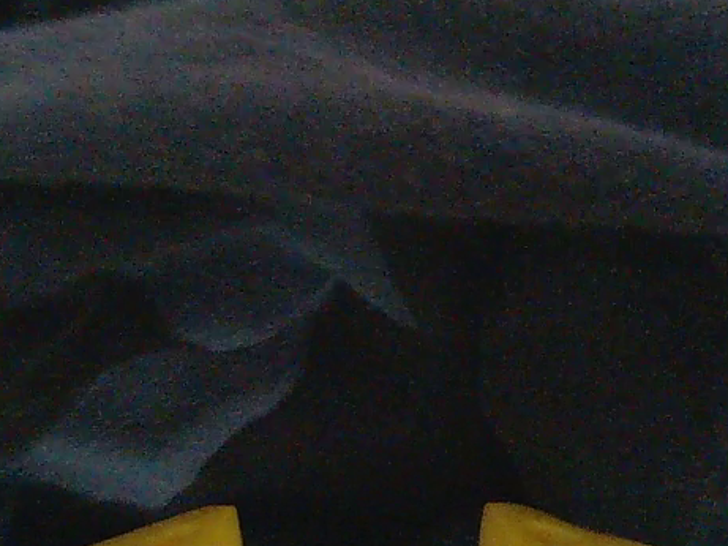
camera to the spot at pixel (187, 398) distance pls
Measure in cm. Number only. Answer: 9.9
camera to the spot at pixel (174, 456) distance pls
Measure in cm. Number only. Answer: 9.8
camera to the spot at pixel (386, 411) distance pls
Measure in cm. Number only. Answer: 9.9
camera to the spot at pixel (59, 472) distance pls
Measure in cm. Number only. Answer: 9.6
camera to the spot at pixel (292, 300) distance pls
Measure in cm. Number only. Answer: 9.6
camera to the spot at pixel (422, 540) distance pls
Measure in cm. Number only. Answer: 10.3
